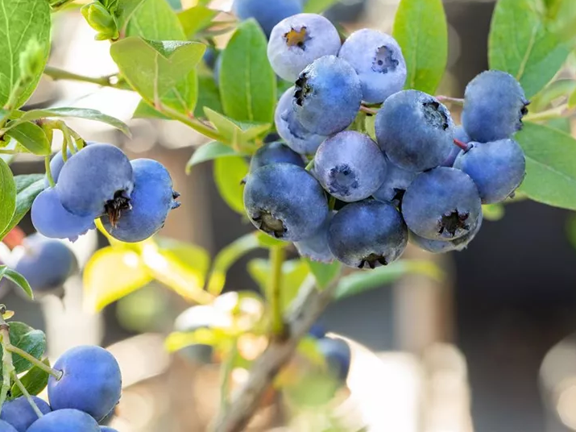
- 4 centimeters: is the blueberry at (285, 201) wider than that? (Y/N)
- N
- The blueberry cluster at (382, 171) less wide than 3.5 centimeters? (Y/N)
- N
